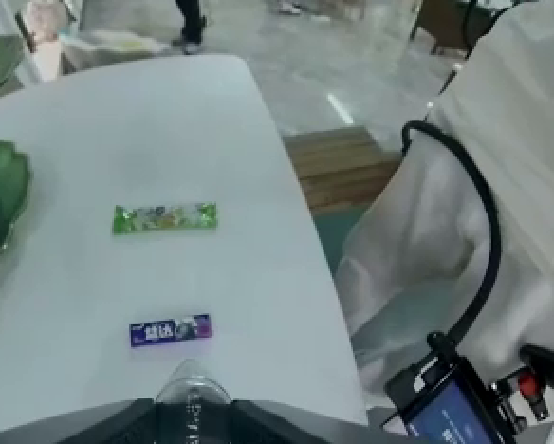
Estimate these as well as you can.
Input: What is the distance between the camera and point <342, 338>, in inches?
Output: Roughly 10.8 in.
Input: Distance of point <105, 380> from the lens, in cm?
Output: It's 20.0 cm away.
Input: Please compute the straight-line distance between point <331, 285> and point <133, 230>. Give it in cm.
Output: roughly 21.9 cm
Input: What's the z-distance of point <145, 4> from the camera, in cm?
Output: It's 325.2 cm away.
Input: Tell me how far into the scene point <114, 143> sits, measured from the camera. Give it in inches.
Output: Somewhere near 13.8 in.
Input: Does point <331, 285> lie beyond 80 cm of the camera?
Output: no
